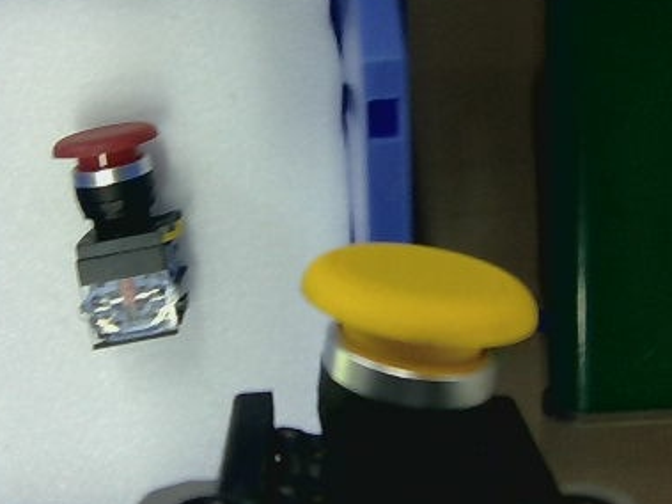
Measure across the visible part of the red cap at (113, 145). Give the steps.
Physical size ≈ 3.6 cm
Edges: (56, 157), (155, 137)
Size in pixels = √((155 − 56)² + (157 − 137)²) = 101 px
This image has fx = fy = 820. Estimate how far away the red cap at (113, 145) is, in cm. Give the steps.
Distance = focal length × physical size ÷ size in pixels = 820 × 3.6 ÷ 101 = 29.2 cm
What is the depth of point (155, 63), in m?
0.320
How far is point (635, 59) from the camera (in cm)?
28.3
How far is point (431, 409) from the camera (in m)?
0.139
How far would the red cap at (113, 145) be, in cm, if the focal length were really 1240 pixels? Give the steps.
Distance = focal length × physical size ÷ size in pixels = 1240 × 3.6 ÷ 101 = 44.2 cm
